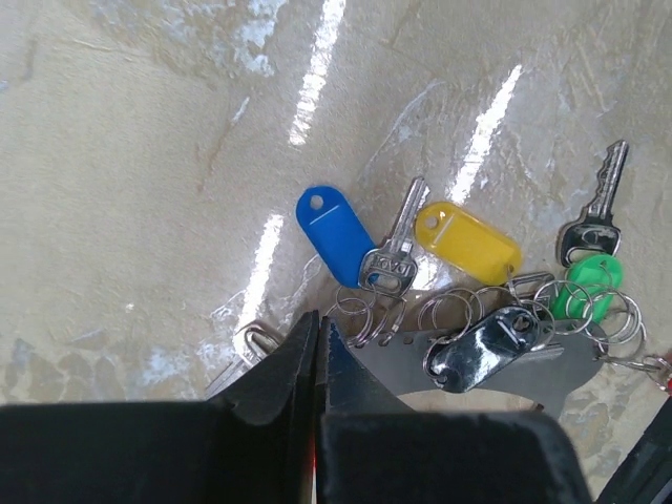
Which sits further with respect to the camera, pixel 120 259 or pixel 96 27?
pixel 120 259

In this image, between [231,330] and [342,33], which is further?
[231,330]

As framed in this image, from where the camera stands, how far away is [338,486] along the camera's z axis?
3.0cm

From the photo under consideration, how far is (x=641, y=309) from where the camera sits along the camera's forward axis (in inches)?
7.09

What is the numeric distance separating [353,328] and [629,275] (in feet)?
0.402

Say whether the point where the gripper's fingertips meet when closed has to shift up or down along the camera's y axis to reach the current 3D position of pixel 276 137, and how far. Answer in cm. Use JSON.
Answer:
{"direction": "up", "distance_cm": 7.2}

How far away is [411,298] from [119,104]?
0.147m

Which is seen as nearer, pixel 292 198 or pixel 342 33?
pixel 342 33

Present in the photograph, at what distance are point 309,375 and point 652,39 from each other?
0.168 metres

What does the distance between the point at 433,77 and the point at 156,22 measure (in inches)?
4.21

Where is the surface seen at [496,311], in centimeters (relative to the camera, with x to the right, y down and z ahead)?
(6.3, 2.3, 16.8)

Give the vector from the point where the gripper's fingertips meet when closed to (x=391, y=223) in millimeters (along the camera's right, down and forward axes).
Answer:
(29, -38, 26)

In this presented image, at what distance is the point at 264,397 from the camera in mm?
77

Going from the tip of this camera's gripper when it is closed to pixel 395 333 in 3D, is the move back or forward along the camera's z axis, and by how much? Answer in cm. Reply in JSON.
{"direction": "forward", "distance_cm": 3.6}

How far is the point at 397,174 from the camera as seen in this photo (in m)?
0.167

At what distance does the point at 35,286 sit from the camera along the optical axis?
0.638 ft

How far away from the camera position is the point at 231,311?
0.192 m

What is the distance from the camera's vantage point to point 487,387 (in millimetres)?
193

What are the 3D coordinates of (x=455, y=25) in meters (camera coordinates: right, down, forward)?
(0.041, -0.084, 0.148)

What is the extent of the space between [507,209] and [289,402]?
0.131 metres

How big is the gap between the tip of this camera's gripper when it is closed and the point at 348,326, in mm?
43

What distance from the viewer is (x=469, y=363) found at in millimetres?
172

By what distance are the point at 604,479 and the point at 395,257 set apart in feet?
0.546

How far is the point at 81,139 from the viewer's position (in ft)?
0.558

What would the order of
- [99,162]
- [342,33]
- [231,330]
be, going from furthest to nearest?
[231,330] > [99,162] > [342,33]

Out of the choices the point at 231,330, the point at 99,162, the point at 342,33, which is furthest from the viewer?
the point at 231,330

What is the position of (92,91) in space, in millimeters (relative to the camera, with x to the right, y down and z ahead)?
(-101, -66, 164)
